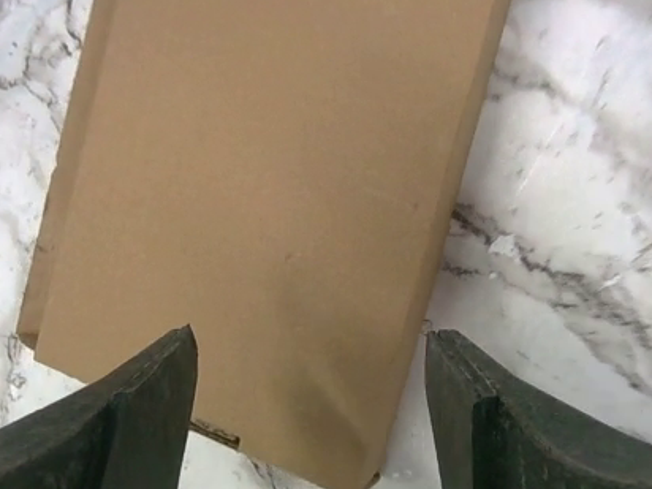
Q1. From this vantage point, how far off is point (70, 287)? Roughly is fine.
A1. About 22cm.

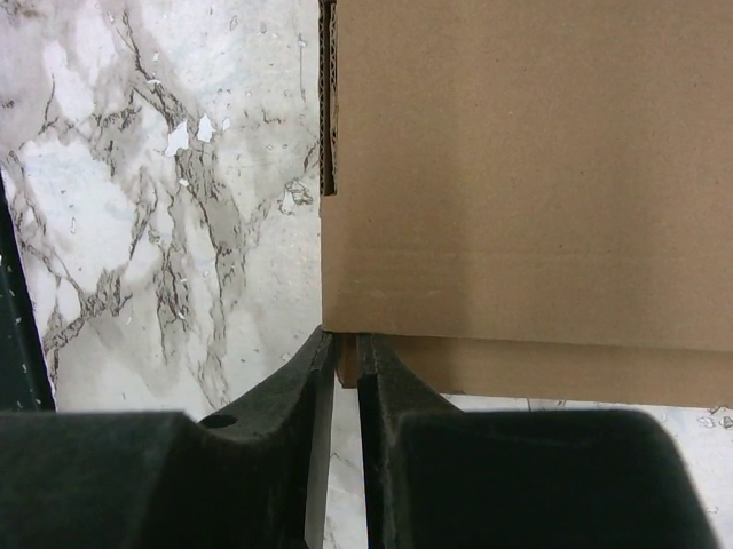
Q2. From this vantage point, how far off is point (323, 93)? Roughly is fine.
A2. About 15cm.

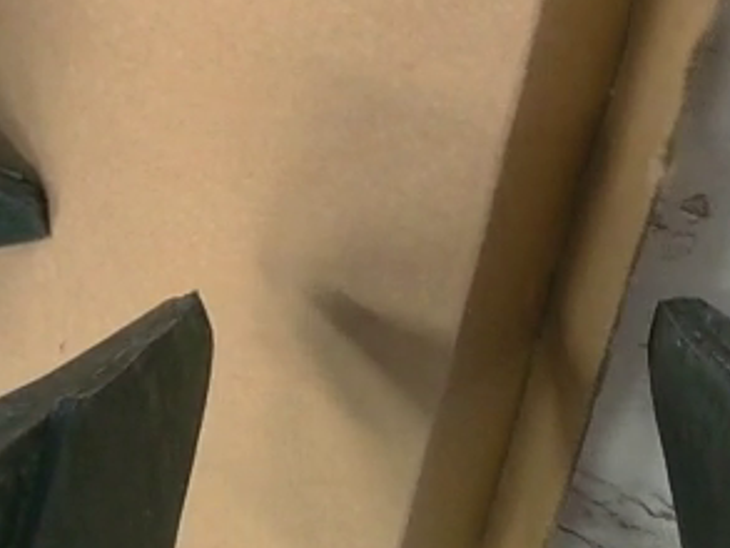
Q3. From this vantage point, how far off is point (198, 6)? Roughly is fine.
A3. About 16cm.

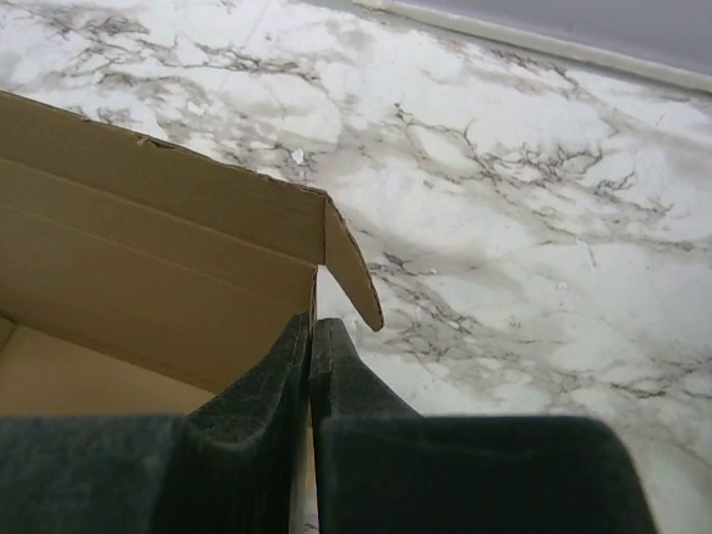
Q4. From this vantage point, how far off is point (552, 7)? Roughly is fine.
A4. About 40cm.

